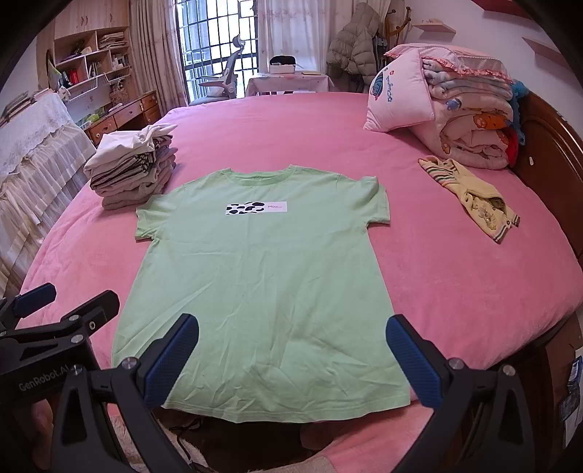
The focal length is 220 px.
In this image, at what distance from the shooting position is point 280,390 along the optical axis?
253 millimetres

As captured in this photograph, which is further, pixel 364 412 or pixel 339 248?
pixel 339 248

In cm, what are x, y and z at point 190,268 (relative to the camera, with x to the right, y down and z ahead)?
(-18.6, 3.2, 37.9)

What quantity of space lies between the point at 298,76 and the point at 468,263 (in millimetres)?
1834

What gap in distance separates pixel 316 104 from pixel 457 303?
1.223 metres

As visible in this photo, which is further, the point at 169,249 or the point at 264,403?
the point at 169,249

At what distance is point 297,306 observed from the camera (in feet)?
1.076

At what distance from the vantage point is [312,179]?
0.565 m

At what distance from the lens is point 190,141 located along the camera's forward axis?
0.789 m

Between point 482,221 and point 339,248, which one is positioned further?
point 482,221

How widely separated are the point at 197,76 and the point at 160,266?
2.724 meters

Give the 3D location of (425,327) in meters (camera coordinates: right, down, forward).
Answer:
(0.211, 0.121, 0.296)

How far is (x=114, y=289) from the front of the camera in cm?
34.7

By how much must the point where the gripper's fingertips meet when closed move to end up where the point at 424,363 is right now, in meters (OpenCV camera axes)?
(0.055, 0.011, -0.055)

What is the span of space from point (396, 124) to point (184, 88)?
241.6 centimetres

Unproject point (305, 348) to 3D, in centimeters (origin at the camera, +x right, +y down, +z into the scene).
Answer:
(1.9, 13.2, 28.7)

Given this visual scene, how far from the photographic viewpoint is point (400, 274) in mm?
367

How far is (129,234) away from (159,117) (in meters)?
2.364

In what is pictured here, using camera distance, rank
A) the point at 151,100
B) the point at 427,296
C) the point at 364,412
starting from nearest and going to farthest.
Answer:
the point at 364,412
the point at 427,296
the point at 151,100

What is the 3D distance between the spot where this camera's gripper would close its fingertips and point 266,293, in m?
0.222

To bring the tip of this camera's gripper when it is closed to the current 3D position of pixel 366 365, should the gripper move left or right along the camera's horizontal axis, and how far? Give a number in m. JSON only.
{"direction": "right", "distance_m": 0.099}

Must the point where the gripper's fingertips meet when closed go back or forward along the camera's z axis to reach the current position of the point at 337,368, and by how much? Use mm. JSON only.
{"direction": "forward", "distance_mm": 138}

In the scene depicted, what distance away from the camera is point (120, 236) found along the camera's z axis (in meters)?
0.445

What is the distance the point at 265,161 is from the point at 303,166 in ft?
0.392

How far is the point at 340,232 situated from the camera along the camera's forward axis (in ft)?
1.429

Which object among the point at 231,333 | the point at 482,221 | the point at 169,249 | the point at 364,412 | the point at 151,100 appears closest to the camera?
the point at 364,412

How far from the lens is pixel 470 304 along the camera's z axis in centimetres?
31.3
